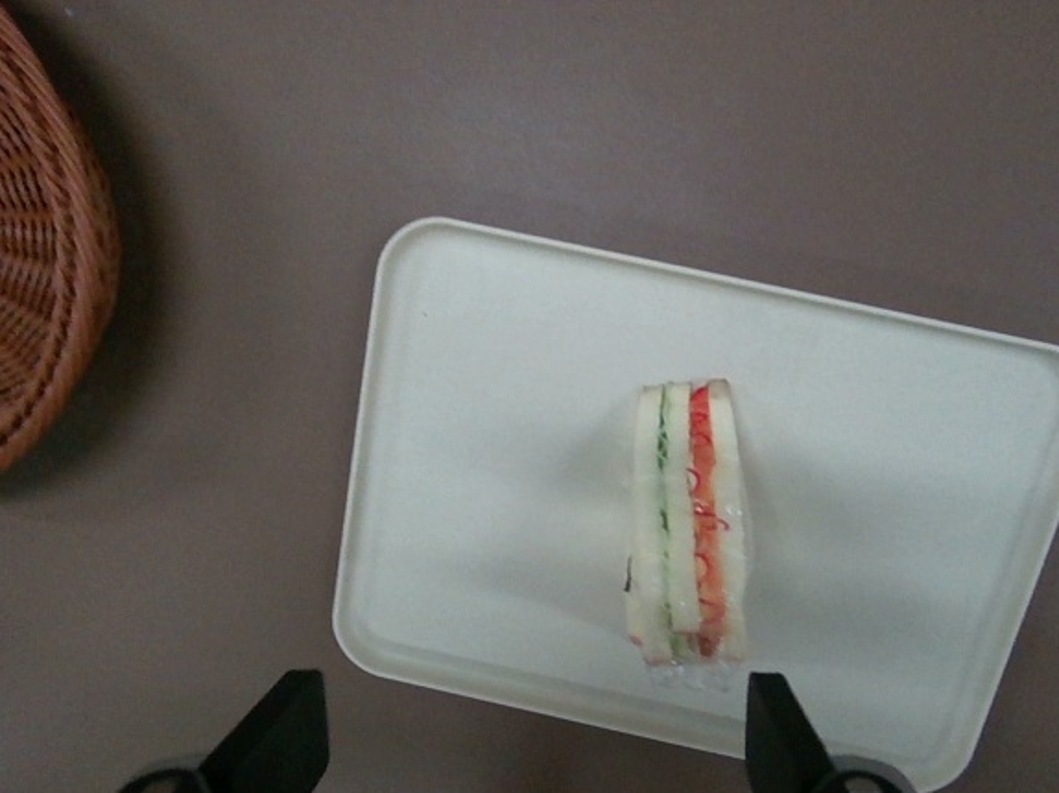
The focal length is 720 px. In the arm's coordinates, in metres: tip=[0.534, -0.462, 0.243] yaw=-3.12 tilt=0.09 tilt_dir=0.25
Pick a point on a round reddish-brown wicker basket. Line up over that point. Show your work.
Round reddish-brown wicker basket: at (76, 259)
Going straight down, the gripper lands at: (608, 466)
Error right in the picture ≈ -0.246 m
Error up in the picture ≈ 0.111 m
Picture right, in the arm's axes = (cos(yaw), sin(yaw)) = (cos(-3.12), sin(-3.12)) = (-1.000, -0.022)
Picture up, in the arm's axes = (-sin(yaw), cos(yaw)) = (0.022, -1.000)
Move = error right × picture right + error up × picture up = -0.246 × (-1.000, -0.022) + 0.111 × (0.022, -1.000) = (0.248, -0.106) m
New position = tip + move = (0.534, -0.462) + (0.248, -0.106) = (0.782, -0.568) m
Length of the move = √(0.248² + (-0.106)²) = 0.270 m
Already lined up (within 0.02 m)? 0.270 ≥ 0.02, so no
